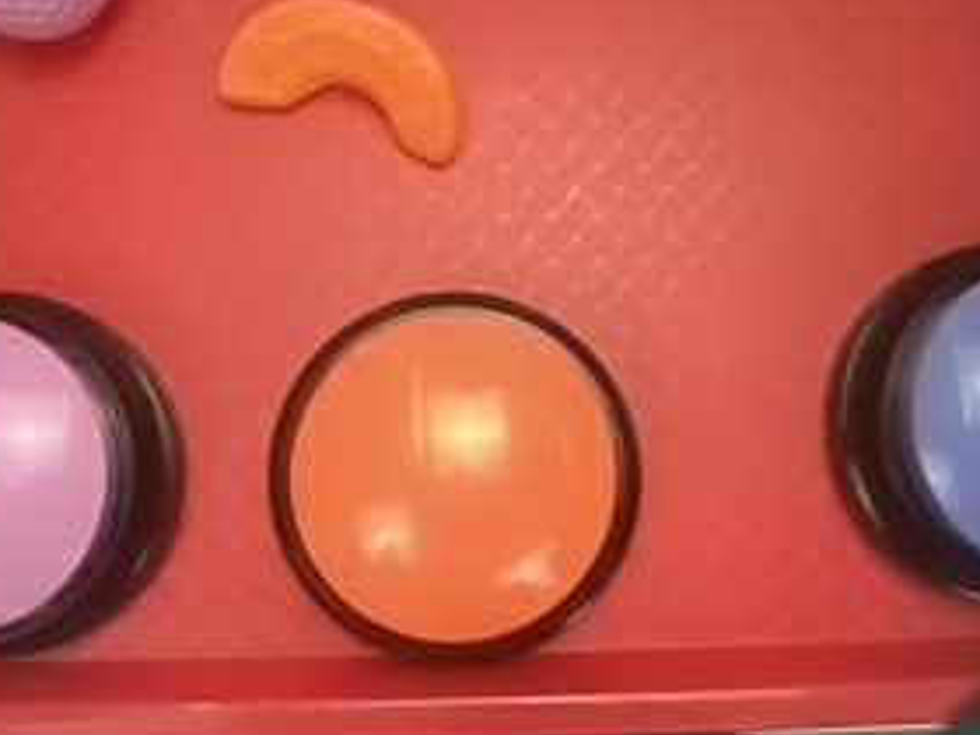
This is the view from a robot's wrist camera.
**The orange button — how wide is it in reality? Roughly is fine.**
It's about 3 in across.

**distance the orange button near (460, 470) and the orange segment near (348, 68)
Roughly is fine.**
That's roughly 4 in.

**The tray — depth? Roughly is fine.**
I'd estimate 11 in.

